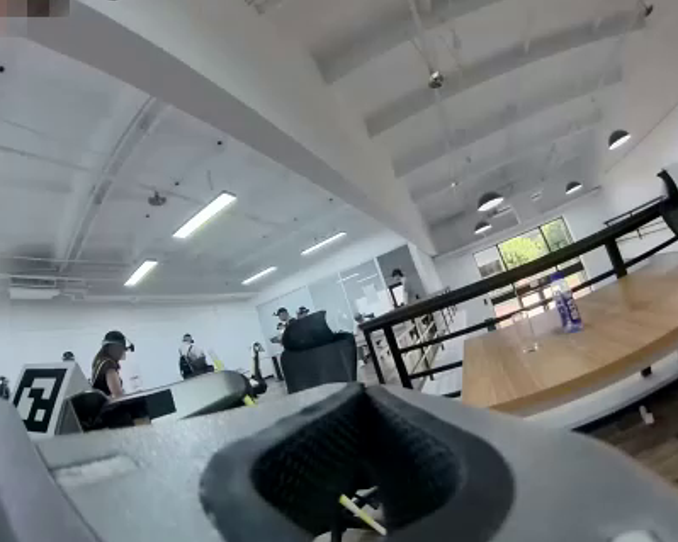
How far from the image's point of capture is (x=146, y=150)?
286.1cm

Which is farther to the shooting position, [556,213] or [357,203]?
[556,213]

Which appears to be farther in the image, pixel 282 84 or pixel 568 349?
pixel 282 84

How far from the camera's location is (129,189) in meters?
3.366

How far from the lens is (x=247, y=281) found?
7.196 meters

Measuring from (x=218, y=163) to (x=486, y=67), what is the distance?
178.17 inches

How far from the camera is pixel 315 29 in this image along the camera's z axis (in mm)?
2096

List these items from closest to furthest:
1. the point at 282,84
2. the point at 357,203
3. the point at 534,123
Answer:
the point at 282,84, the point at 357,203, the point at 534,123

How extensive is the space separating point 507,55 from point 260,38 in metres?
3.849

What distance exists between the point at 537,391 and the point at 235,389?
642 millimetres

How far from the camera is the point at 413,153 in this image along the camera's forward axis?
4891 mm

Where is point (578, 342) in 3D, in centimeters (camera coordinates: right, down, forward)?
(73.5, 23.1, 59.8)

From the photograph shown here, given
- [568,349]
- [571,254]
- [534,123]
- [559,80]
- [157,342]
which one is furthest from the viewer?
[157,342]

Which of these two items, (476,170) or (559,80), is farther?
(476,170)

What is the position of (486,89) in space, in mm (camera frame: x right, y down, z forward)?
(2496, -3115, 3406)

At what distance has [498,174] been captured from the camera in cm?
604.7

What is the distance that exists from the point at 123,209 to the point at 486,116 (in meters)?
6.955

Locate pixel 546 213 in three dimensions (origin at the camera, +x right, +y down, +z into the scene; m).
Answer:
(6.208, -1.702, 6.253)

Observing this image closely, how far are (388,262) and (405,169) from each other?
94.59 inches

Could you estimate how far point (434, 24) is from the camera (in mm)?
2129

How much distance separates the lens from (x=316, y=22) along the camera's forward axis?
2.016 metres

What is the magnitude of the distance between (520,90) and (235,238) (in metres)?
6.923

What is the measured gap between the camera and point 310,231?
22.504 feet
